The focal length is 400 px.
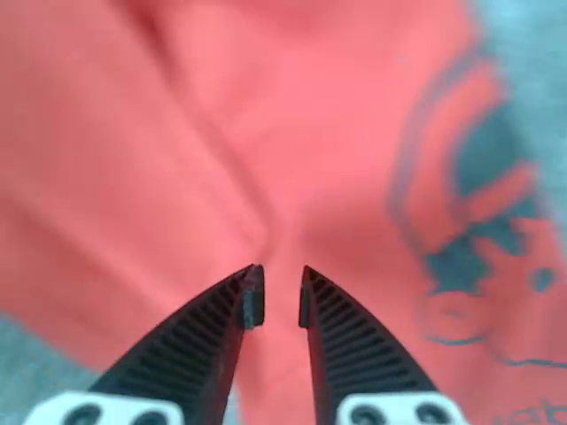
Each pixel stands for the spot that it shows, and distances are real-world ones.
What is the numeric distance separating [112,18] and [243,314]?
10.0 cm

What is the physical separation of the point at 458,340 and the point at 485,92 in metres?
0.106

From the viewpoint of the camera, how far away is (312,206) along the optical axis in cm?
15.2

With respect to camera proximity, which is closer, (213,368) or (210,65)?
(213,368)

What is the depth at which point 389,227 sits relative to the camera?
15.5 centimetres

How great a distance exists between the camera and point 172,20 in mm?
124

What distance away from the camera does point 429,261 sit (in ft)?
0.527

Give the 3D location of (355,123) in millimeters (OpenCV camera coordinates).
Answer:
(22, -31, 138)

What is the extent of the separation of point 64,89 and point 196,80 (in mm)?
44

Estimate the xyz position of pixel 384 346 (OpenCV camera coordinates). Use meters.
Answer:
(0.022, 0.032, 0.095)

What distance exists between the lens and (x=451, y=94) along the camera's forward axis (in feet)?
0.438

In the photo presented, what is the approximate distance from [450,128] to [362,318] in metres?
0.075

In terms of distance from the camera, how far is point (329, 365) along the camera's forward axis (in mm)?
89

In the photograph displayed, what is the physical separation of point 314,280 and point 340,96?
6.2 centimetres

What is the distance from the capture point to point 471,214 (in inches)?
5.96

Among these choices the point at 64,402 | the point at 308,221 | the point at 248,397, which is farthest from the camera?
the point at 248,397

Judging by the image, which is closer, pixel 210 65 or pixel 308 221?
pixel 210 65

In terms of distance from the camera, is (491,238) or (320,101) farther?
(491,238)

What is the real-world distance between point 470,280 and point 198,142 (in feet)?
0.395

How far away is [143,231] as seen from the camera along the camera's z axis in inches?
6.18

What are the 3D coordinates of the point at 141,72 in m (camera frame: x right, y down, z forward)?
(-0.050, -0.046, 0.132)

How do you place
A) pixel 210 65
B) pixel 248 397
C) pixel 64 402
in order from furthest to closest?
1. pixel 248 397
2. pixel 210 65
3. pixel 64 402

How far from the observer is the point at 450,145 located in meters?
0.141
